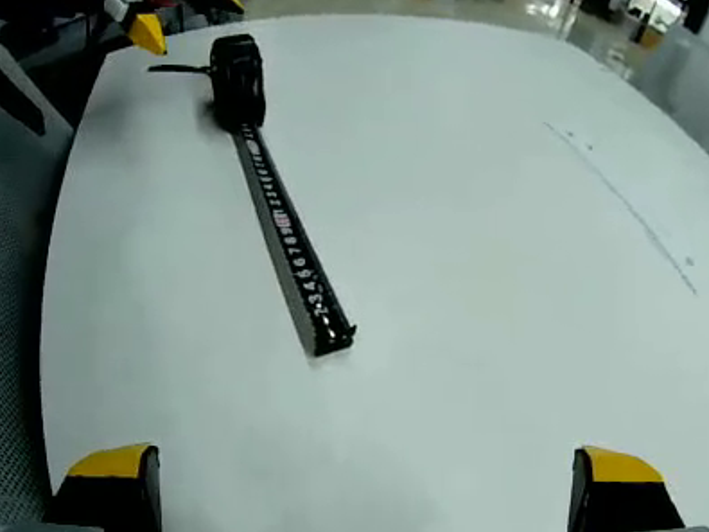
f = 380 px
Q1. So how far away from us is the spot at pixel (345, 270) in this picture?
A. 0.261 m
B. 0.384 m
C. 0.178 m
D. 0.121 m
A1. A. 0.261 m

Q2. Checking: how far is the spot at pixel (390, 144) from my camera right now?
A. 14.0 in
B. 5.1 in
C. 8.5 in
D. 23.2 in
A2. A. 14.0 in

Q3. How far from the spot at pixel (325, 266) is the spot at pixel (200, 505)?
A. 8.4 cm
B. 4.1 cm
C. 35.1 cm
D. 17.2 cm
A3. D. 17.2 cm

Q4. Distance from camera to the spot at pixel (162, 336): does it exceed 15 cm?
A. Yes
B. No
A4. A. Yes

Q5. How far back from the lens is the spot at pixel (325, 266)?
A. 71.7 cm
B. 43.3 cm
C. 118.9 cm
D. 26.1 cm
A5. D. 26.1 cm

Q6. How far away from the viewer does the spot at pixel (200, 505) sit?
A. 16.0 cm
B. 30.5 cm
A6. A. 16.0 cm

